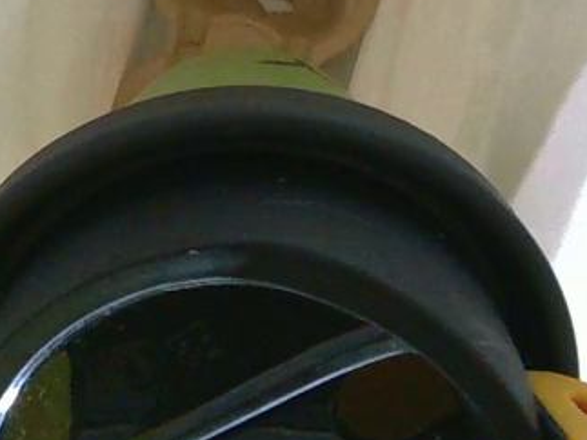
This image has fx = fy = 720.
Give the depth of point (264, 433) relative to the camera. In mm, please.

86 mm

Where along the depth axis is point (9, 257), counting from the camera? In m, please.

0.085 m

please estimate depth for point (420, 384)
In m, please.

0.082 m

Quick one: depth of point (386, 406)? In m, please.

0.084 m

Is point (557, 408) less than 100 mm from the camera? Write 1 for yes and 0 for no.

1

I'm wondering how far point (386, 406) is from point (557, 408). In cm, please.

1.9 cm

